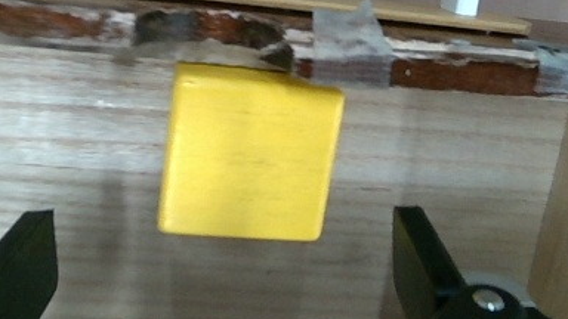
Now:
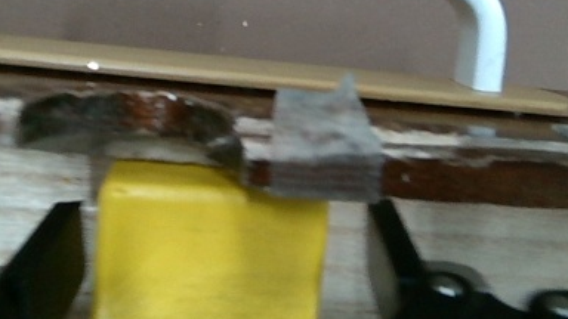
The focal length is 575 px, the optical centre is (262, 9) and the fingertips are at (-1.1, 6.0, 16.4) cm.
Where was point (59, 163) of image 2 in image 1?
[122, 71]
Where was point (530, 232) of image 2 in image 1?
[491, 128]
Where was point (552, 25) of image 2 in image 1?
out of view
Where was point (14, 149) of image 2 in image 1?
[98, 57]
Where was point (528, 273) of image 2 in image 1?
[488, 161]
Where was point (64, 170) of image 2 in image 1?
[125, 77]
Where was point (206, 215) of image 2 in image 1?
[254, 101]
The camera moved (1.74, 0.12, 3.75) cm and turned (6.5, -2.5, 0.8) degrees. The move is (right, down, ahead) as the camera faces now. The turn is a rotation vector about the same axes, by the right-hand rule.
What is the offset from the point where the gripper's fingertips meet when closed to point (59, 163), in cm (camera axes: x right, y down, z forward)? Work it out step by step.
In image 1: (122, 71)
Lens distortion: small
Corrected for the turn = (122, 71) rotated by (-6.5, 2.5, -0.8) degrees = (147, 139)
Parallax in x = 147 - 59 = 88 px
Pixels from centre = 147 - 262 = -115 px
Depth = (focal length * move right - pixels from centre * move ahead) / parallax = (575 * 1.74 - (-115) * 3.75) / 88 = (1000.5 - (-431.25)) / 88 = 1431.75 / 88 = 16.3 cm
Right of the camera = (x - centre x) * depth / focal length = (59 - 262) * 16.3 / 575 = -5.8 cm
Down from the camera = (y - centre y) * depth / focal length = (163 - 9) * 16.3 / 575 = 4.4 cm
Offset = (right, down, depth) - fingertips = (-5.8, 4.4, 16.3) - (-1.1, 6.0, 16.4) = (-4.7, -1.6, -0.1) cm
Between the fingers? maybe
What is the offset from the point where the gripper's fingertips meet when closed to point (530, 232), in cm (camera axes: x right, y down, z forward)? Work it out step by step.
In image 1: (491, 128)
Lens distortion: small
Corrected for the turn = (491, 128) rotated by (-6.5, 2.5, -0.8) degrees = (530, 197)
Parallax in y = 197 - 232 = -35 px
Pixels from centre = 197 - 9 = 188 px
Depth = (focal length * move down - pixels from centre * move ahead) / parallax = (575 * 0.12 - 188 * 3.75) / (-35) = (69 - 705) / (-35) = -636 / (-35) = 18.2 cm
Right of the camera: about 8.6 cm
Down from the camera: about 7.2 cm
Offset = (right, down, depth) - fingertips = (8.6, 7.2, 18.2) - (-1.1, 6.0, 16.4) = (9.7, 1.2, 1.8) cm
Between the fingers? no
